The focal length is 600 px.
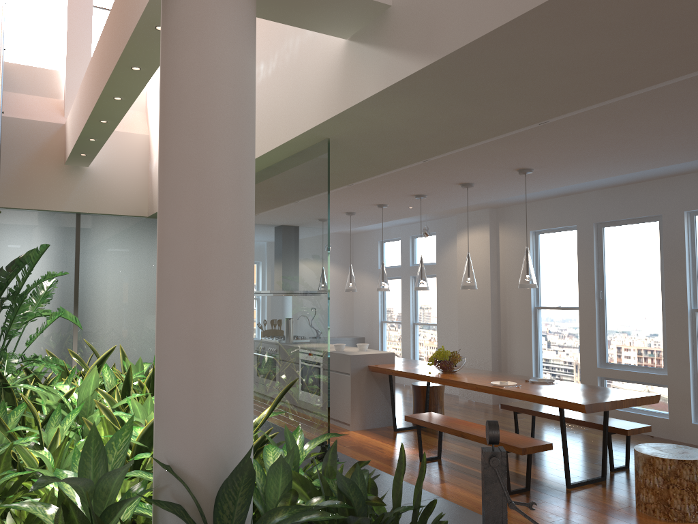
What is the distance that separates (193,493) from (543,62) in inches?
72.3

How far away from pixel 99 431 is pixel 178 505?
171cm

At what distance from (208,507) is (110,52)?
2.63 metres

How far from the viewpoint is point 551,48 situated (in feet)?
6.48

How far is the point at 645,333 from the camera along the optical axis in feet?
21.5

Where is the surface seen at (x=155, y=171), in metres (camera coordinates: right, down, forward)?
(-1.85, -0.86, 5.78)

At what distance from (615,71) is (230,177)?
1.42 meters

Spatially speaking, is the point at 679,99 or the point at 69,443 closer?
the point at 69,443

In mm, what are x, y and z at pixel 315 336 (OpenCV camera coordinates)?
(-174, 382, 3124)

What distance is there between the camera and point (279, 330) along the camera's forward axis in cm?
351

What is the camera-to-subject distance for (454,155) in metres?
4.56

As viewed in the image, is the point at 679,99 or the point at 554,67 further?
the point at 679,99

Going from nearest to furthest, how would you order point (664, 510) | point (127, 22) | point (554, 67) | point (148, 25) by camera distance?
point (554, 67) < point (148, 25) < point (127, 22) < point (664, 510)

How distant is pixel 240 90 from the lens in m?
2.03

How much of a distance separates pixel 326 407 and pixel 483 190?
363 centimetres

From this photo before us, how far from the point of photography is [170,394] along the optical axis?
1.92m

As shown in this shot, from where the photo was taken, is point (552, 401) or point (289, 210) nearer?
point (289, 210)

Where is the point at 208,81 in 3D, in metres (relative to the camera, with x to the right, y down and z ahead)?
(-0.46, -0.59, 1.97)

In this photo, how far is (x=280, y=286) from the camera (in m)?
3.52

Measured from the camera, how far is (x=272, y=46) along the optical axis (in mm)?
3341

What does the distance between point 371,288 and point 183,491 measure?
9.38 metres

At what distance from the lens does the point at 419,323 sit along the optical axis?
10045 mm

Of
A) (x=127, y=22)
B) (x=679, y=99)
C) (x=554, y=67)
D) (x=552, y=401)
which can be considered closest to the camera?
(x=554, y=67)
